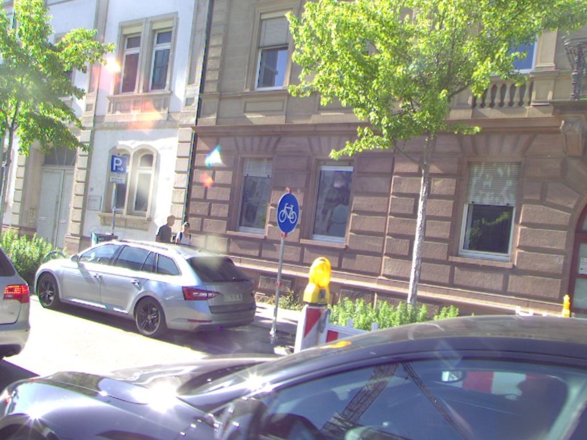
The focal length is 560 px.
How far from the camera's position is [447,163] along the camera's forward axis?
38.8ft

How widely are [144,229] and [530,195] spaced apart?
10.8 metres

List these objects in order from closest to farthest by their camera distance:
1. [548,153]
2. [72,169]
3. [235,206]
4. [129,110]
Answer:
[548,153]
[235,206]
[129,110]
[72,169]

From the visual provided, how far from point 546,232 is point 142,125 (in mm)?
11771

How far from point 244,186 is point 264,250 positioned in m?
1.97

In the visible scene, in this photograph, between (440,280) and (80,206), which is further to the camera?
(80,206)

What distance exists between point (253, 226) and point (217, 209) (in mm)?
1177

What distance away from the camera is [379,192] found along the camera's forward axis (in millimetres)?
12647

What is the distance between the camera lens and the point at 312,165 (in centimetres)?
1375

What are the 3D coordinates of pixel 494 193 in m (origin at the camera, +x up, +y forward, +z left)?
(0.51, 11.48, -4.04)

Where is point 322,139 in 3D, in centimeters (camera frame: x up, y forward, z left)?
(185, 1359, -68)

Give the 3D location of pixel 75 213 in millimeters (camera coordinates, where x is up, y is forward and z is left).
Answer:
(213, 18455, 7276)

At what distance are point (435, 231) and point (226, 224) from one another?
5697 mm

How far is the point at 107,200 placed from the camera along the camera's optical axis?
17837mm

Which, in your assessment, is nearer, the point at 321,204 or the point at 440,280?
the point at 440,280

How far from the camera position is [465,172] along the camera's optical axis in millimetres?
11678

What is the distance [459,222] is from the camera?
11.6m

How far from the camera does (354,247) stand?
12830mm

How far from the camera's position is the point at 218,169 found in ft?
50.1

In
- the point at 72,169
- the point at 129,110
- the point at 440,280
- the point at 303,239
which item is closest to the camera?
the point at 440,280

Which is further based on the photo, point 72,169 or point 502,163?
point 72,169

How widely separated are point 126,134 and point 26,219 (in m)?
5.82

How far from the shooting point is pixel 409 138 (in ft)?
26.1
